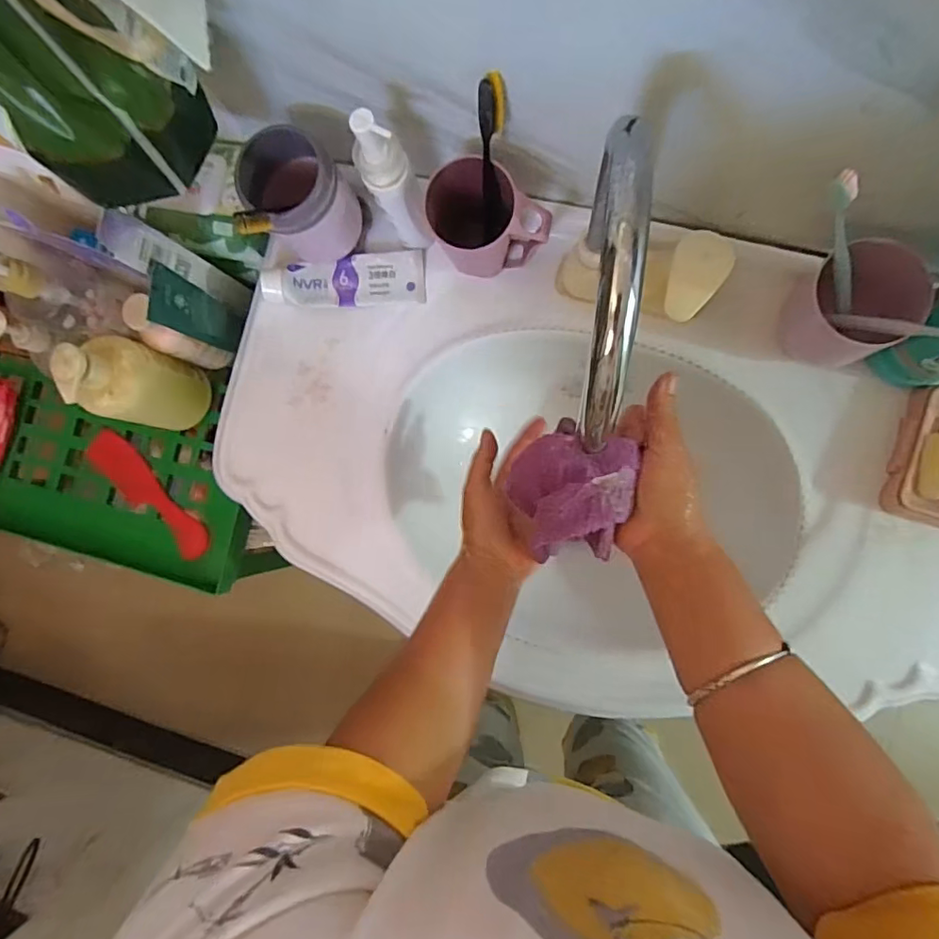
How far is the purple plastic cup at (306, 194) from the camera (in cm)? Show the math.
Edge pixels: (247, 140), (354, 250)
Physical size ≈ 14.3 cm
Size in pixels = sqrt((354 - 247)^2 + (250 - 140)^2) = 153 px
Focal length ≈ 550 px
Depth = focal length * physical size / size in pixels = 550 * 14.3 / 153 = 51.4 cm
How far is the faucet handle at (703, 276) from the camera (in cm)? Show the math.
Edge pixels: (716, 234), (672, 321)
Physical size ≈ 8.1 cm
Size in pixels = sqrt((716 - 672)^2 + (321 - 234)^2) = 97 px
Depth = focal length * physical size / size in pixels = 550 * 8.1 / 97 = 45.9 cm
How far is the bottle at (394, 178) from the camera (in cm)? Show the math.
Edge pixels: (354, 109), (424, 249)
Physical size ≈ 13.7 cm
Size in pixels = sqrt((424 - 354)^2 + (249 - 109)^2) = 157 px
Depth = focal length * physical size / size in pixels = 550 * 13.7 / 157 = 48.0 cm
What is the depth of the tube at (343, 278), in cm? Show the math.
Edge pixels: (259, 286), (425, 274)
Physical size ≈ 17.4 cm
Size in pixels = sqrt((425 - 259)^2 + (286 - 274)^2) = 166 px
Depth = focal length * physical size / size in pixels = 550 * 17.4 / 166 = 57.7 cm
